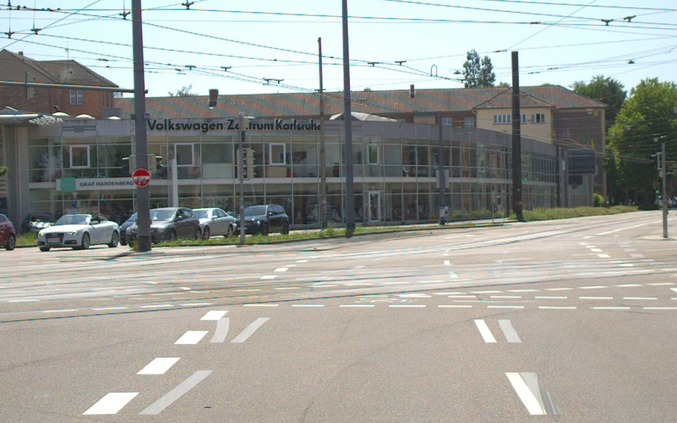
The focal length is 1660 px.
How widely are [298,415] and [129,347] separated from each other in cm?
584

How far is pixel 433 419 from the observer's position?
1210 cm

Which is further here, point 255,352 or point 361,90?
point 361,90

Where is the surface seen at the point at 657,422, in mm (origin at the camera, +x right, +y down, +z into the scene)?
(2306, 1518, 11982)

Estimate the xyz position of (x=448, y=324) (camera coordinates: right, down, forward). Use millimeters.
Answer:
(1347, 1383, 20412)

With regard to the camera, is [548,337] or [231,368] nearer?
[231,368]

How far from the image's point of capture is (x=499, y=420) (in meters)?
12.1

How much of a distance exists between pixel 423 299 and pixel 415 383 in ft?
32.2

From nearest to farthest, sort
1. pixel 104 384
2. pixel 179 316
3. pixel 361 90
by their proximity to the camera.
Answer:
1. pixel 104 384
2. pixel 179 316
3. pixel 361 90

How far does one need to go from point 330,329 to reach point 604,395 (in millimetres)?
6367

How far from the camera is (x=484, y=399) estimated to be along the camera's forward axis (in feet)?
43.8

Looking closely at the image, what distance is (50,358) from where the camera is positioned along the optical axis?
55.0 feet

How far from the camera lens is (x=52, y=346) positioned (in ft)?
58.5

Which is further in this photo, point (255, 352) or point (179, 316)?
point (179, 316)

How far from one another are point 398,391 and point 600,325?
22.3 ft

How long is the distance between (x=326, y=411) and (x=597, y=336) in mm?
7134

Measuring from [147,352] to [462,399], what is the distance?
4963mm

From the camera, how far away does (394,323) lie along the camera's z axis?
20.6 m

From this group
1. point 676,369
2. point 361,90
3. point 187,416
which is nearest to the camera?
point 187,416

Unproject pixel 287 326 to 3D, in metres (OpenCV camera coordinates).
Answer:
(-0.62, 1.39, 20.13)

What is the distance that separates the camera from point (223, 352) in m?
17.4

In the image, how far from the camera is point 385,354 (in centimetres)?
1712

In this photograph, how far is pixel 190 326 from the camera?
2006cm
